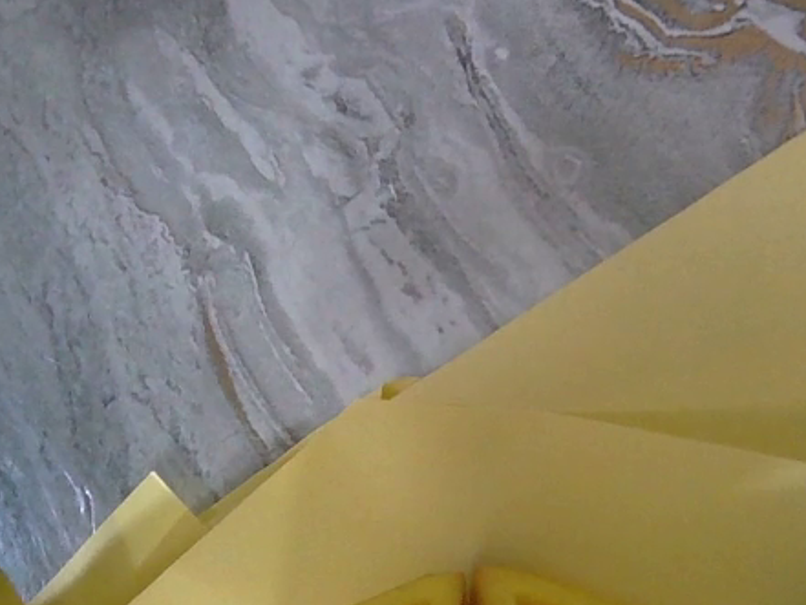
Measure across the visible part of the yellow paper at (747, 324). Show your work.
Physical size ≈ 3.3 cm
Endpoints: (728, 444), (777, 150)
Size in pixels = sqrt((777 - 728)^2 + (444 - 150)^2) = 298 px
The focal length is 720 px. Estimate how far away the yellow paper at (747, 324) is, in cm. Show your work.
Depth = focal length * physical size / size in pixels = 720 * 3.3 / 298 = 8.0 cm
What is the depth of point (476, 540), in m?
0.092
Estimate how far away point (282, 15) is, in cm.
10.2
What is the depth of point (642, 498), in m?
0.082
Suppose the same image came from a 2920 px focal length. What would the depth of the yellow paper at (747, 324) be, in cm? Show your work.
Depth = focal length * physical size / size in pixels = 2920 * 3.3 / 298 = 32.3 cm
